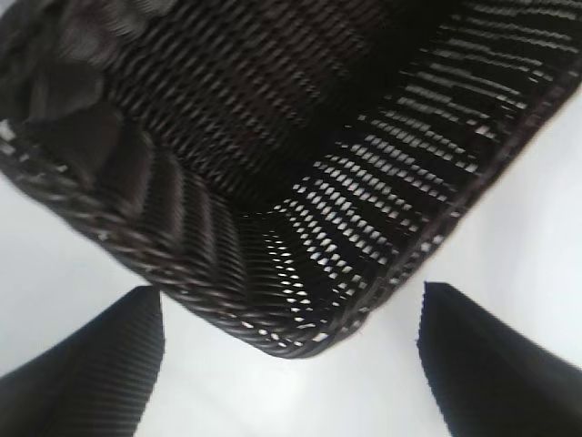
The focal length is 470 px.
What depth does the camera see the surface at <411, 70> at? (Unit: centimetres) around 29.8 cm
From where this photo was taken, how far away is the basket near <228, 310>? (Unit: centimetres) around 20.1 cm
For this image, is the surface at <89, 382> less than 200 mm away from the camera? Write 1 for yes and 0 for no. 1
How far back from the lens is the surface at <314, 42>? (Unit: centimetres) around 27.2 cm
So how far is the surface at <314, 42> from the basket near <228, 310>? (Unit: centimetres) around 16.1 cm
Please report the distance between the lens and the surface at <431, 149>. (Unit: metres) around 0.263 m
